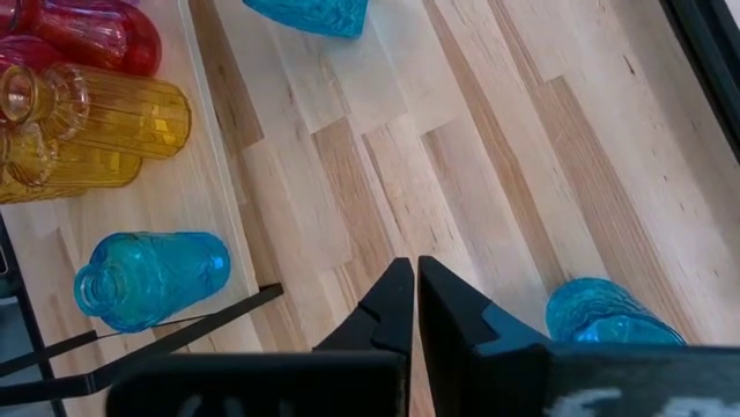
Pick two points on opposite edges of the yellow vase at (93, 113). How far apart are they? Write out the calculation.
Physical size ~ 5.4 cm
Endpoints: (87, 145), (102, 69)
Size in the image = sqrt((102 - 87)**2 + (145 - 69)**2) = 77 px
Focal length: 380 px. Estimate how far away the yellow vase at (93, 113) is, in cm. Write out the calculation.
Distance from the camera = focal length * physical size / size in the image = 380 * 5.4 / 77 = 26.6 cm
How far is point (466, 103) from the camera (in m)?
0.298
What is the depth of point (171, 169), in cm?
33.7
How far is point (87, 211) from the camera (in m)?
0.376
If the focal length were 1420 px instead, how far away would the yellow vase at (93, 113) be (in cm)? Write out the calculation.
Distance from the camera = focal length * physical size / size in the image = 1420 * 5.4 / 77 = 99.6 cm
